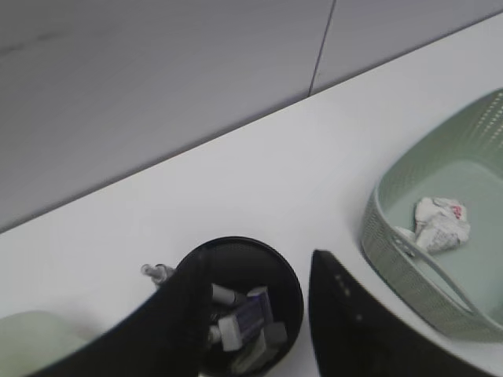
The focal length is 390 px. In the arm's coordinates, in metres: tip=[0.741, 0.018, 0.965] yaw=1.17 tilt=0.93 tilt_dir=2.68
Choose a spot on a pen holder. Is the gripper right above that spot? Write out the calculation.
Pen holder: at (236, 302)
Going straight down, the gripper lands at: (240, 338)
Offset right in the image: about -0.003 m
Offset up in the image: about 0.020 m
Image right, in the arm's axes = (cos(yaw), sin(yaw)) = (cos(1.17), sin(1.17)) = (0.390, 0.921)
Image up, in the arm's axes = (-sin(yaw), cos(yaw)) = (-0.921, 0.390)
Move = offset right * image right + offset up * image up = -0.003 * (0.390, 0.921) + 0.020 * (-0.921, 0.390) = (-0.020, 0.005) m
New position = tip + move = (0.741, 0.018) + (-0.020, 0.005) = (0.721, 0.023) m
Distance to move = sqrt((-0.020)^2 + 0.005^2) = 0.021 m
Lined up (within 0.02 m)? 0.021 >= 0.02, so no
